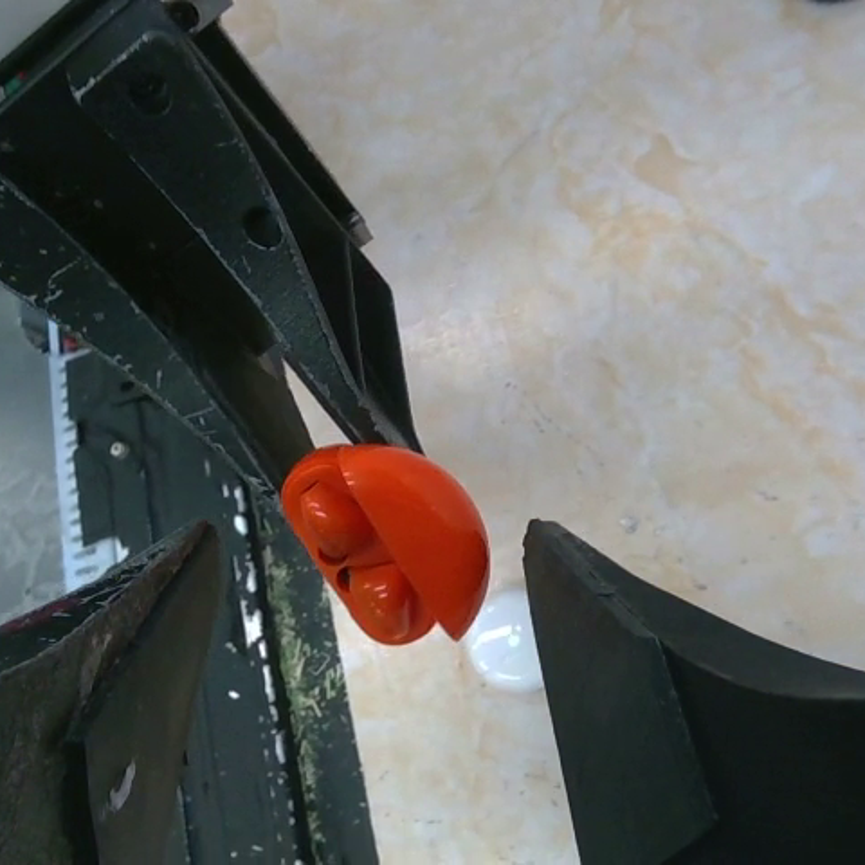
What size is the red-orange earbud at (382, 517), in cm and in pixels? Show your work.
Real size ≈ 4.8 cm
Edge pixels: (336, 447), (461, 634)
Size in pixels = sqrt((461 - 336)^2 + (634 - 447)^2) = 225 px
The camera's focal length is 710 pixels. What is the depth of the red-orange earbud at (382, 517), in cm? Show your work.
Distance from the camera = focal length * real size / size in pixels = 710 * 4.8 / 225 = 15.1 cm
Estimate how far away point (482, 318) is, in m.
0.403
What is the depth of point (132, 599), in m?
0.099
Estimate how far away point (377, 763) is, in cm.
36.0
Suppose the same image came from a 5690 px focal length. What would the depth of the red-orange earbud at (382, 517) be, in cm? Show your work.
Distance from the camera = focal length * real size / size in pixels = 5690 * 4.8 / 225 = 121.4 cm
